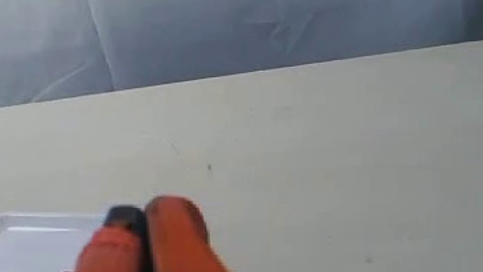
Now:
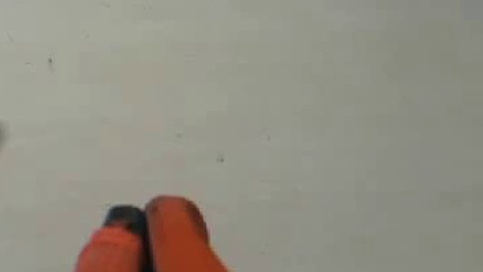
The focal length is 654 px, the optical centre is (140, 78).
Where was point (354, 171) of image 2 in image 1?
out of view
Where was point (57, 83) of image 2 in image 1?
[218, 187]
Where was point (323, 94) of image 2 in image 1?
[453, 189]
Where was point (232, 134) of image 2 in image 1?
[372, 232]
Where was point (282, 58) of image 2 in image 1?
[412, 153]
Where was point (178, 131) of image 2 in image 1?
[325, 231]
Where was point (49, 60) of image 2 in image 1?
[208, 165]
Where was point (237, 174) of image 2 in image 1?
[380, 271]
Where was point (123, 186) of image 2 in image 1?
out of view
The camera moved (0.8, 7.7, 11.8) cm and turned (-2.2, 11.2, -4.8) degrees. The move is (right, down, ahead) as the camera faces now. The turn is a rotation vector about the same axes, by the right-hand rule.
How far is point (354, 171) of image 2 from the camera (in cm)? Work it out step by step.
In image 1: out of view, so can't triangulate
Depth: about 40.5 cm
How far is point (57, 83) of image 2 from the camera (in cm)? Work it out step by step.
In image 1: (218, 187)
Lens distortion: small
Without the rotation = (218, 187) rotated by (2.2, -11.2, 4.8) degrees = (81, 162)
Shift in y = 162 - 83 = 79 px
Pixels from centre = 162 - 78 = 84 px
Depth = (focal length * move down - pixels from centre * move ahead) / shift = (654 * 7.7 - 84 * 11.8) / 79 = (5035.8 - 991.2) / 79 = 4044.6 / 79 = 51.2 cm
